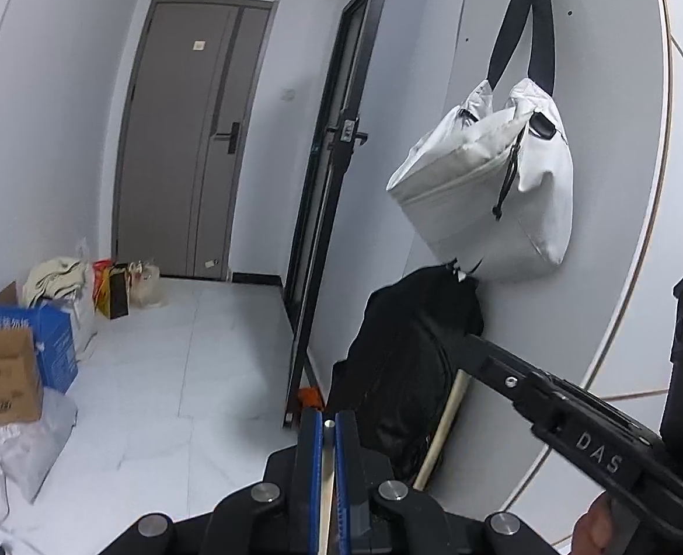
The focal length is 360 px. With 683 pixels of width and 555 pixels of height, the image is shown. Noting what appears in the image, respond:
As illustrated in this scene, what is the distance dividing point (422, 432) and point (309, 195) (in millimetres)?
1850

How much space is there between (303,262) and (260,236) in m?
0.48

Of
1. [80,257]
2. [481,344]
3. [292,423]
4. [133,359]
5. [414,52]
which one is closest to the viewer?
[481,344]

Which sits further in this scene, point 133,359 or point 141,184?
point 141,184

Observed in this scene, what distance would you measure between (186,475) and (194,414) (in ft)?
0.97

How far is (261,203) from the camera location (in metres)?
2.39

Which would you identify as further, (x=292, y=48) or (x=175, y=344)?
(x=292, y=48)

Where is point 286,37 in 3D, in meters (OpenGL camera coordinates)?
(-0.339, 1.643, -2.021)

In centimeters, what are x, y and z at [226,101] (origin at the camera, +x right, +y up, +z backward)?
(-72.4, 118.3, -208.9)

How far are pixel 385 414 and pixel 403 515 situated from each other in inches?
19.22

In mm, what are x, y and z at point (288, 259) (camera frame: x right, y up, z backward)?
(-363, 124, -2480)

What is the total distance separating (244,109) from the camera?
2139mm

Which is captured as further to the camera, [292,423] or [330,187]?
[292,423]

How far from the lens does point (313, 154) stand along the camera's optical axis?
2102mm

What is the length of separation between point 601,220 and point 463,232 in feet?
0.61

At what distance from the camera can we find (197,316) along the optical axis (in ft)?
6.14

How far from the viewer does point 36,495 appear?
583mm

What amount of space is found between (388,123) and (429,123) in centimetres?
25.3

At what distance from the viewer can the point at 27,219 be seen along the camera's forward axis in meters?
1.06

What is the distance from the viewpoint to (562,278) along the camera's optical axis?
414 mm

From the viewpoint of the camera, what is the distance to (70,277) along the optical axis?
3.544 feet

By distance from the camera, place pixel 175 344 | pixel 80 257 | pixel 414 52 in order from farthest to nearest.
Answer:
1. pixel 80 257
2. pixel 175 344
3. pixel 414 52

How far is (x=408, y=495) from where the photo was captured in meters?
0.07
